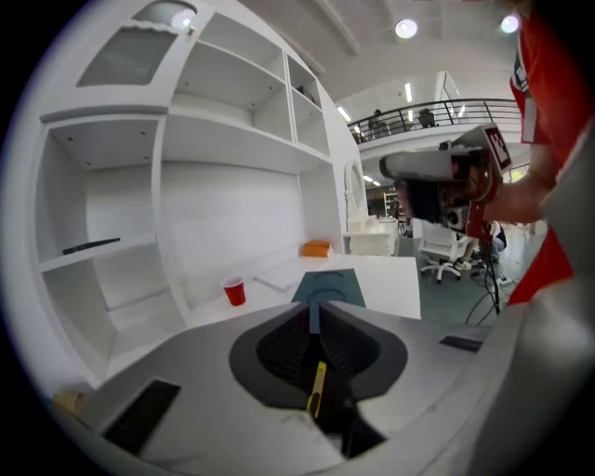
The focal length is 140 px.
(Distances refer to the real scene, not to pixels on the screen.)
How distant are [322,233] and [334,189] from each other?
0.24 m

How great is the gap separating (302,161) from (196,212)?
1.535 feet

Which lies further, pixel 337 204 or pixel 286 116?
pixel 337 204

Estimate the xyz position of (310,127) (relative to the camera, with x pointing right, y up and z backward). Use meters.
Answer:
(0.046, 0.583, -0.638)

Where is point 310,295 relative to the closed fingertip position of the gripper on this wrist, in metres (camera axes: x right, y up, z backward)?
(0.011, -0.070, -0.175)

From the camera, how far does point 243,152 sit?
0.41m

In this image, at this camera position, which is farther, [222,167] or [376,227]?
[376,227]

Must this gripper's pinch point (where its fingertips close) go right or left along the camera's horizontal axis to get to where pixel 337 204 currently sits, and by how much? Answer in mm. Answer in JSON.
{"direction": "right", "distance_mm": 164}

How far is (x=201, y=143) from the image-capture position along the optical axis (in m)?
0.30

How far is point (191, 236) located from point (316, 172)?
0.62 meters

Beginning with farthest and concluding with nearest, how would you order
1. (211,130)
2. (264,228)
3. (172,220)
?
(264,228) → (172,220) → (211,130)

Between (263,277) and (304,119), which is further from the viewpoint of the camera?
(304,119)

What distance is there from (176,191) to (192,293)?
33.8 cm

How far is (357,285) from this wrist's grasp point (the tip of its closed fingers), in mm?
215

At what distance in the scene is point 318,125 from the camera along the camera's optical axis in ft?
2.01

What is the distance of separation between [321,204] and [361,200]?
1.29 meters

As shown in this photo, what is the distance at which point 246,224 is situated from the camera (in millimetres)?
553

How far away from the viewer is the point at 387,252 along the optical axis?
1083 millimetres

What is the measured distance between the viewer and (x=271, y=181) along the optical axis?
64.5 centimetres

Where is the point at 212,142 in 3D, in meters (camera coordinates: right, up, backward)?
(-0.251, 0.264, -0.310)

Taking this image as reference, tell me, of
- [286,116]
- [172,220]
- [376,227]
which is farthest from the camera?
[376,227]

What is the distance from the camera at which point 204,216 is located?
42.4 centimetres

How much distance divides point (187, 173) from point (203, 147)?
117 mm

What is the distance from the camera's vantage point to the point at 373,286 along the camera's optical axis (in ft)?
1.23

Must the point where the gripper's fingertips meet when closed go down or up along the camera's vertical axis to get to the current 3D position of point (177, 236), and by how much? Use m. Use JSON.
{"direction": "up", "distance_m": 0.055}

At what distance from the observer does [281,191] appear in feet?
2.27

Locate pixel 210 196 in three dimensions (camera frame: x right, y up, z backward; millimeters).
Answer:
(-324, 144, -436)
